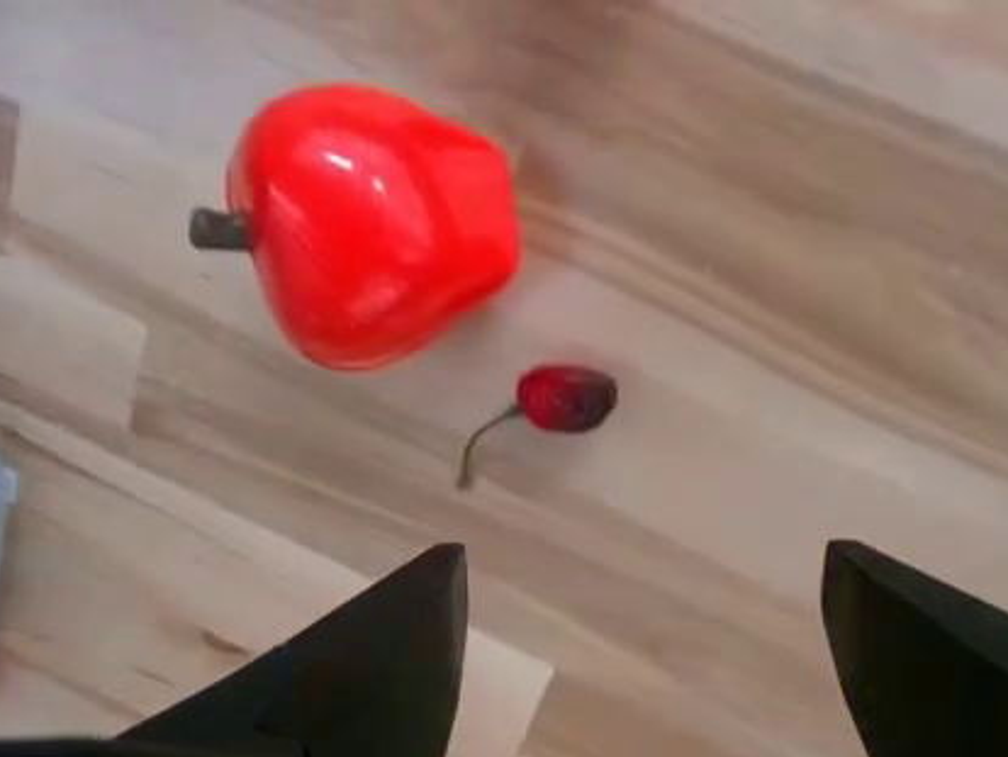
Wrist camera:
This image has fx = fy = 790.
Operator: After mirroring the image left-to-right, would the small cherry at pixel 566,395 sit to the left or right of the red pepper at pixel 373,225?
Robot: left
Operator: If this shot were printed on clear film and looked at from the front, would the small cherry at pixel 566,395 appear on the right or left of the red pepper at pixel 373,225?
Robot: right
